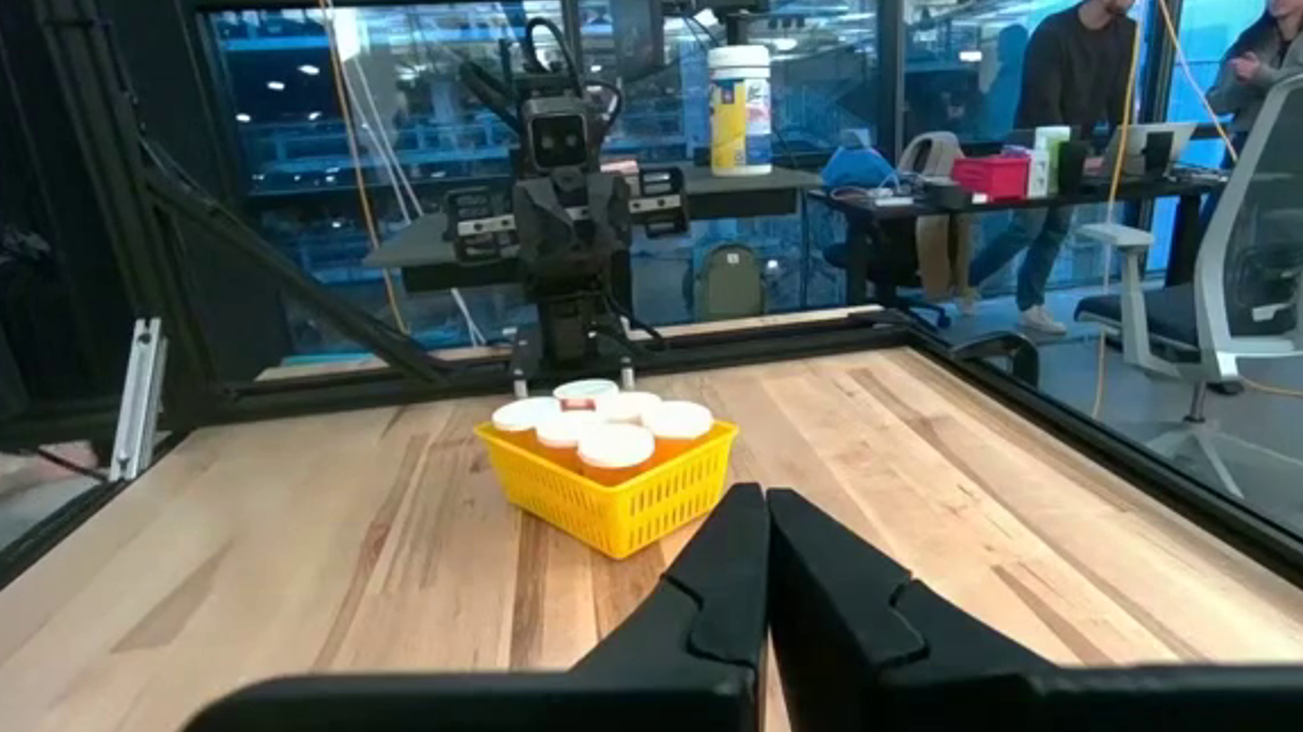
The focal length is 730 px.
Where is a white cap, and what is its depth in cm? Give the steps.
Pixel: (617, 445)
Edges: (581, 446), (653, 446)
Size in pixels = 653 - 581 = 72 px
True size ≈ 4.2 cm
Depth = focal length · true size / size in pixels = 730 · 4.2 / 72 = 42.6 cm
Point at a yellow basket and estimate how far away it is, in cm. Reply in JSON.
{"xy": [617, 517], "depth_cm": 41.5}
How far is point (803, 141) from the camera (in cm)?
356.5
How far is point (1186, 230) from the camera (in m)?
2.740
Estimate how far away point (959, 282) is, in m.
3.445
